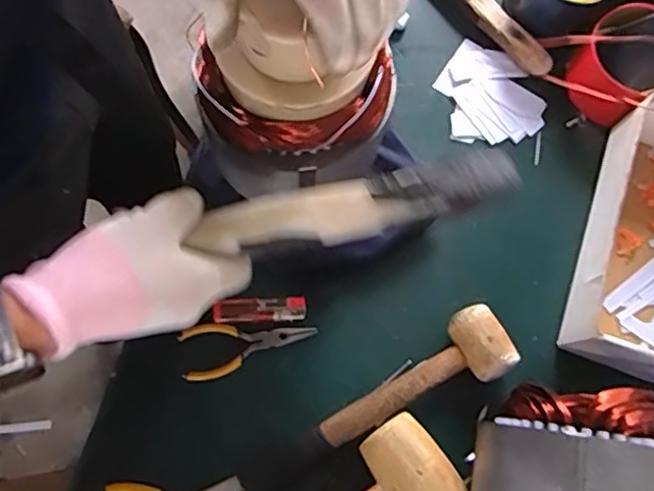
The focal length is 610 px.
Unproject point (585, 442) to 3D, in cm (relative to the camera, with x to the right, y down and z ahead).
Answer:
(17.3, 13.2, 41.0)

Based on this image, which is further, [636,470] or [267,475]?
[267,475]

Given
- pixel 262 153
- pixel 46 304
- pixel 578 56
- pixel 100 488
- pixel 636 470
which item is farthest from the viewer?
pixel 578 56

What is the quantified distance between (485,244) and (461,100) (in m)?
0.159

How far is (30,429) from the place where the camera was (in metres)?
1.291

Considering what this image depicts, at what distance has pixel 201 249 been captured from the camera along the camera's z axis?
0.393 metres

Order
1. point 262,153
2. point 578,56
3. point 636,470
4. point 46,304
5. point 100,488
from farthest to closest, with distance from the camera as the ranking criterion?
point 578,56 → point 100,488 → point 262,153 → point 636,470 → point 46,304

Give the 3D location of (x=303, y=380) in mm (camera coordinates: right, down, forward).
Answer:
(-22, 124, 561)

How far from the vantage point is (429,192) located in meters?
0.410

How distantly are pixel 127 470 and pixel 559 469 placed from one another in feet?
1.174

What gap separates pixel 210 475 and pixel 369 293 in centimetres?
21.5

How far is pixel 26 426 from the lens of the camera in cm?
129.1

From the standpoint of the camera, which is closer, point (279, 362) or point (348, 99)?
point (348, 99)

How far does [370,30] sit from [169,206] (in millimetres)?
163

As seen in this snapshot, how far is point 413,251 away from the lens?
579 millimetres

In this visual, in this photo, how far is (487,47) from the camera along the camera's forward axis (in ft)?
2.169

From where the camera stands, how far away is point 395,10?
1.178 feet

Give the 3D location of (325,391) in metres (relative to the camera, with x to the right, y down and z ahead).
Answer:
(-0.001, 0.134, 0.561)

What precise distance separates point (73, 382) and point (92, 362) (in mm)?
57

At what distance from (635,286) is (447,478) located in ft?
0.893

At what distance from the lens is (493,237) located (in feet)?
1.958

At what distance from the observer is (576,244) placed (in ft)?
1.944

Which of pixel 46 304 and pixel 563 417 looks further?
pixel 563 417
